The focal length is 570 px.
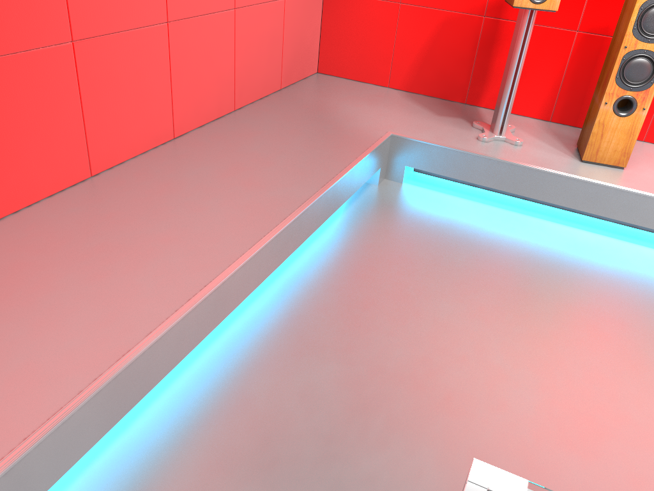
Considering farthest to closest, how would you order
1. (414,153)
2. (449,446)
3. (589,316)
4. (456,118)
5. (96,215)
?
(456,118), (414,153), (589,316), (96,215), (449,446)

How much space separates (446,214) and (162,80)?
1.41 m

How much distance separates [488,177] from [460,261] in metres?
0.61

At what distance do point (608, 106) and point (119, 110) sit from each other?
2.15m

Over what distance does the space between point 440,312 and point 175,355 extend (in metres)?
0.97

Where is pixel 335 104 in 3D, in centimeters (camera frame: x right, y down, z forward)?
(5, -80, 321)

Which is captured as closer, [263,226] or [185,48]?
[263,226]

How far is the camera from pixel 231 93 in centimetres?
289

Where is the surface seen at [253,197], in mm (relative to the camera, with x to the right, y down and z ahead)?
(-277, -180, 2143)

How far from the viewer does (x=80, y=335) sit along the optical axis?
1420 mm

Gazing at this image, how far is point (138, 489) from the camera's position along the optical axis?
4.43 feet

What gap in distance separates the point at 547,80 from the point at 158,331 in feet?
8.75

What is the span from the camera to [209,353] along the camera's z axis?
5.79 ft

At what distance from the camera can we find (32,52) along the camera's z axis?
1.79 meters

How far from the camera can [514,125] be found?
316 centimetres

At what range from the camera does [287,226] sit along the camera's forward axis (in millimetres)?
1994

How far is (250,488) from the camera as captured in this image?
1.38 meters

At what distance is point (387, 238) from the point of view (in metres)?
2.47

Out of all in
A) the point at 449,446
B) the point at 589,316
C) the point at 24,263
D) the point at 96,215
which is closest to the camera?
the point at 449,446

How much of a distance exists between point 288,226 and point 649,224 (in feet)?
5.48

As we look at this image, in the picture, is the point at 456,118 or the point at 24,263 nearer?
the point at 24,263

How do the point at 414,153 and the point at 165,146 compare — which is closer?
the point at 165,146

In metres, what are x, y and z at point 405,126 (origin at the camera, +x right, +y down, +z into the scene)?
(0.42, -0.63, 3.00)
